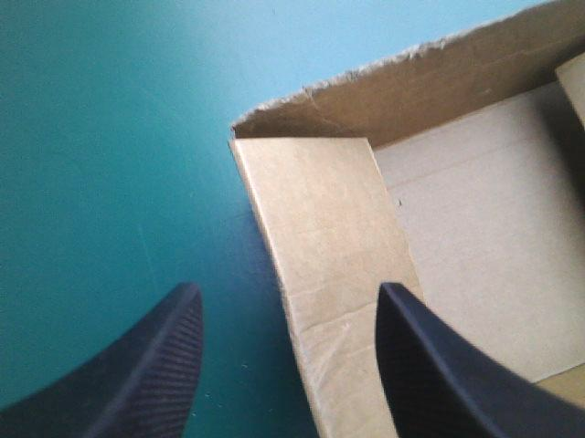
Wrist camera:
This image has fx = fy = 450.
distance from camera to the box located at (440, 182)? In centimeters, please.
Around 32.0 centimeters.
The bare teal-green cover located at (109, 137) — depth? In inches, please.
Estimated at 13.3 inches.
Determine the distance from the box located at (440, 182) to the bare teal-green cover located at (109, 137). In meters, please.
Approximately 0.243 meters.
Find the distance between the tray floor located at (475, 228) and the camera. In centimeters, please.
It's about 31.2 centimeters away.
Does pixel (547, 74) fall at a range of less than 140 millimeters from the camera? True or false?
false
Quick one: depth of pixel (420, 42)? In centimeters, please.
It's 34.2 centimeters away.
